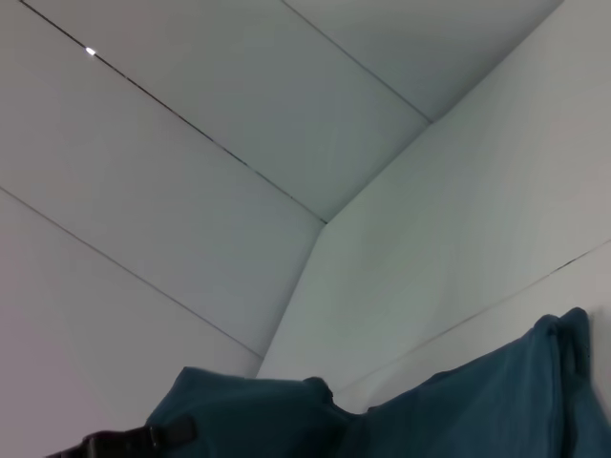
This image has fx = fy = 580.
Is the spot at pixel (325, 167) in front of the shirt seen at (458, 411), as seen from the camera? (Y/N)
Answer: N.
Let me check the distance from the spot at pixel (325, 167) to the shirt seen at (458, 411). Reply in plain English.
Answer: As the crow flies, the spot at pixel (325, 167) to the shirt seen at (458, 411) is 82.7cm.
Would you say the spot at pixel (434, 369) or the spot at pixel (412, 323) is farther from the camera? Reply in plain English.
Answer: Ranking the spot at pixel (434, 369) and the spot at pixel (412, 323) by depth, the farther comes out as the spot at pixel (412, 323).
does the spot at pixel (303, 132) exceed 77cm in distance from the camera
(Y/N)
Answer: Y.
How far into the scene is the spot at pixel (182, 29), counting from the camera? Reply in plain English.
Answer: In this image, the depth of the spot at pixel (182, 29) is roughly 113.0cm.
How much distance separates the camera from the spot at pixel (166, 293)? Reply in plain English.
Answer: The spot at pixel (166, 293) lies at roughly 111.1cm from the camera.
